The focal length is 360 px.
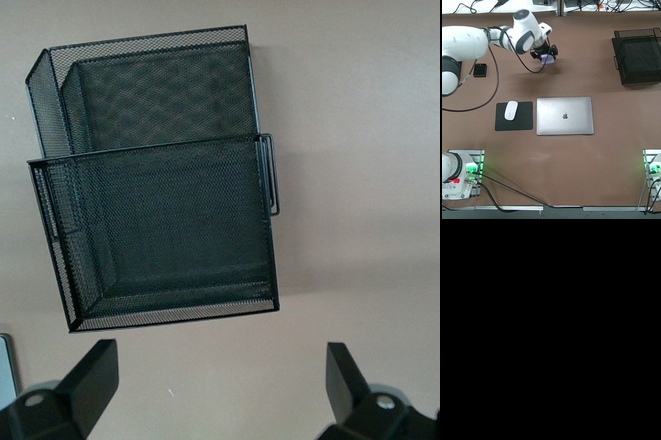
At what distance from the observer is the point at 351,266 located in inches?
21.05

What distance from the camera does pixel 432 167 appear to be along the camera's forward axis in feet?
1.632

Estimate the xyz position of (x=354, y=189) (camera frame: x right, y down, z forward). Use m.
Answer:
(0.200, -0.046, 0.513)

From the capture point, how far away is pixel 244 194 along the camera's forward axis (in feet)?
1.682

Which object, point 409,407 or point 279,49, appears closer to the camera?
point 409,407

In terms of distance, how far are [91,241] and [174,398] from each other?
307 mm

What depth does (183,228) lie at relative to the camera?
1.733 ft

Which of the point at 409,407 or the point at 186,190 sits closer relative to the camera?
the point at 409,407

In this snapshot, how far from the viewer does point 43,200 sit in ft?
1.326

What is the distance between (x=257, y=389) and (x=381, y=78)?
0.521 metres

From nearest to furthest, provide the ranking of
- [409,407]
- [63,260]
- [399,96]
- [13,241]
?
1. [409,407]
2. [63,260]
3. [399,96]
4. [13,241]

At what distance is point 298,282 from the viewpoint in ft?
1.792

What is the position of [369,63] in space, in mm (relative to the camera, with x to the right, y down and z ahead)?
(210, -219, 479)

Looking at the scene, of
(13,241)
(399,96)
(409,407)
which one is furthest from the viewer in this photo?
(13,241)

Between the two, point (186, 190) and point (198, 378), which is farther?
point (198, 378)

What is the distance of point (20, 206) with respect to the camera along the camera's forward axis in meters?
0.557

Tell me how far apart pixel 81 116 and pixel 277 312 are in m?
0.410

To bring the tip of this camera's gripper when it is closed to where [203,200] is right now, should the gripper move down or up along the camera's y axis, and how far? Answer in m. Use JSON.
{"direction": "up", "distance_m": 0.089}

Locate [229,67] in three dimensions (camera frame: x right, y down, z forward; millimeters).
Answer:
(14, -212, 494)

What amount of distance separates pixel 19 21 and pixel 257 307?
0.501m

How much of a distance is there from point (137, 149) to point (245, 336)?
1.138 feet

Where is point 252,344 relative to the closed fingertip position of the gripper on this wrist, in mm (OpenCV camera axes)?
(50, 141, 408)

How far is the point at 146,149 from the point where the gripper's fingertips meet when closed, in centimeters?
27.2

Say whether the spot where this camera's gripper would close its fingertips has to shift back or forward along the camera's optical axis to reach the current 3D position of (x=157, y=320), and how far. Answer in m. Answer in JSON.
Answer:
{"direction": "forward", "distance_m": 0.250}

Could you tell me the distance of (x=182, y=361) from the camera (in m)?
0.587

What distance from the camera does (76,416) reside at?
0.117 m

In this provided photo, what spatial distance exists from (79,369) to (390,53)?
533 mm
